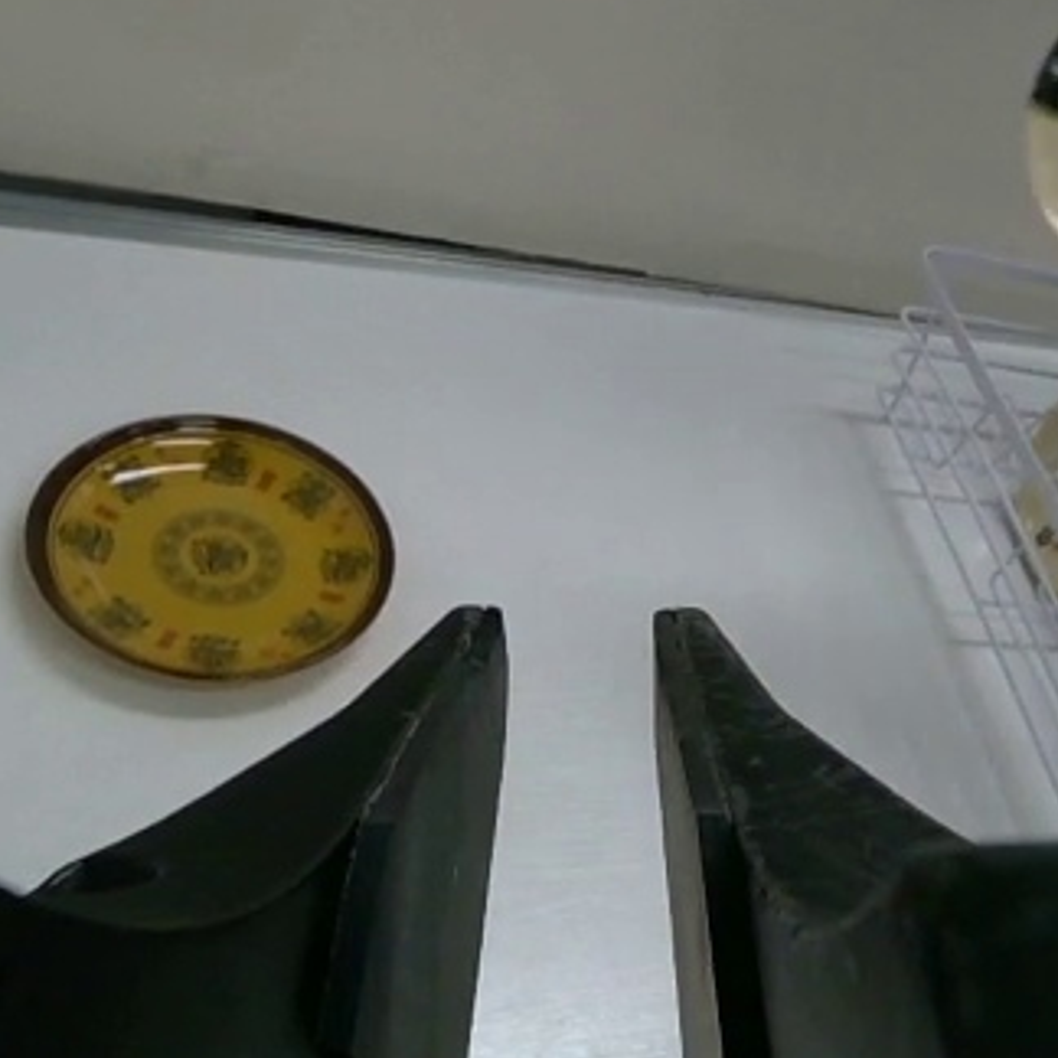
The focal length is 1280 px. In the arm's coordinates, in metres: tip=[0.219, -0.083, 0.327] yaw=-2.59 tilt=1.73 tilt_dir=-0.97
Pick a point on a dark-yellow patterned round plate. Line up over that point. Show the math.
Dark-yellow patterned round plate: at (210, 550)
Where the gripper would land: below the image
Error right in the image ≈ -0.078 m
Error up in the image ≈ 0.280 m
Image right, in the arm's axes = (cos(yaw), sin(yaw)) = (cos(-2.59), sin(-2.59)) = (-0.852, -0.524)
Image up, in the arm's axes = (-sin(yaw), cos(yaw)) = (0.524, -0.852)
Move = error right · image right + error up · image up = -0.078 · (-0.852, -0.524) + 0.280 · (0.524, -0.852) = (0.213, -0.198) m
Goal = tip + move = (0.219, -0.083) + (0.213, -0.198) = (0.432, -0.281) m
Length of the move = √(0.213² + (-0.198)²) = 0.291 m
Already lined up (within 0.02 m)? 0.291 ≥ 0.02, so no
